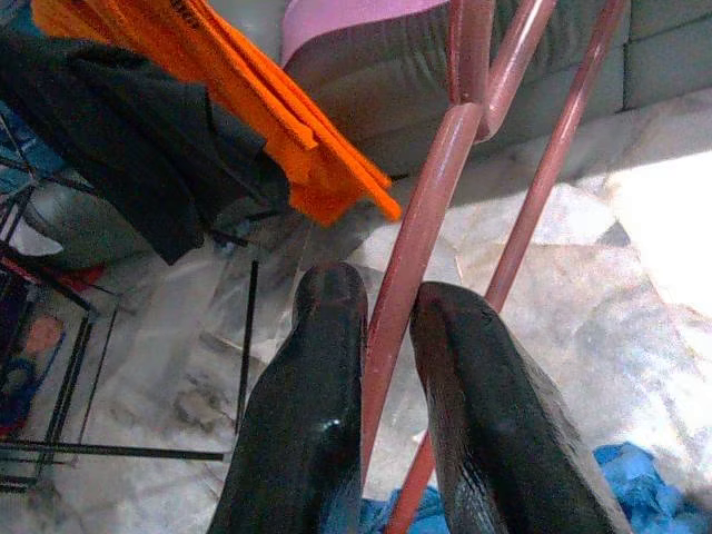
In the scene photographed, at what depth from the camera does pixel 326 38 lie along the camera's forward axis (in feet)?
2.414

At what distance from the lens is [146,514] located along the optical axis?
103.3 cm

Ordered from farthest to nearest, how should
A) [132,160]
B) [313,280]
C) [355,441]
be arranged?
[132,160] → [313,280] → [355,441]

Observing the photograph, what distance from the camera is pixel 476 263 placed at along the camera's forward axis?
0.913 metres

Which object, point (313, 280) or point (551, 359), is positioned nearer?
point (313, 280)

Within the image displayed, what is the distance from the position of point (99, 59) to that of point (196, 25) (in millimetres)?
158

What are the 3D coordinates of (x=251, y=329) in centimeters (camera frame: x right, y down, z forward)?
(-26.7, 15.4, 112.3)

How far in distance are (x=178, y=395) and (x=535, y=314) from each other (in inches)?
35.02

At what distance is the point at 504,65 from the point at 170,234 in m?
0.568

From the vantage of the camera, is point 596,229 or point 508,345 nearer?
point 508,345

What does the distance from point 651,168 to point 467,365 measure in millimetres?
966

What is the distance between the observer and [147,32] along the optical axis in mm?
607

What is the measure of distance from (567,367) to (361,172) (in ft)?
1.574

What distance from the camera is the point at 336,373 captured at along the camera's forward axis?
0.205 feet

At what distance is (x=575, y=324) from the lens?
774mm

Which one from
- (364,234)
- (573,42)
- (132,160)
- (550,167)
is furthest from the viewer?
(364,234)

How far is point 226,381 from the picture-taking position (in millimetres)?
1094

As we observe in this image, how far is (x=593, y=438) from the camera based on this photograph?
683 millimetres

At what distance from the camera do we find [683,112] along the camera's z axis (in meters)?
0.863

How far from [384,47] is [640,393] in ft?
2.218

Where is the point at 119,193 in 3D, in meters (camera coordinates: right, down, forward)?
(-0.301, -0.094, 0.564)

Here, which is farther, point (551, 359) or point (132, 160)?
point (551, 359)

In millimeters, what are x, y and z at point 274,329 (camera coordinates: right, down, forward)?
(-205, 150, 1091)
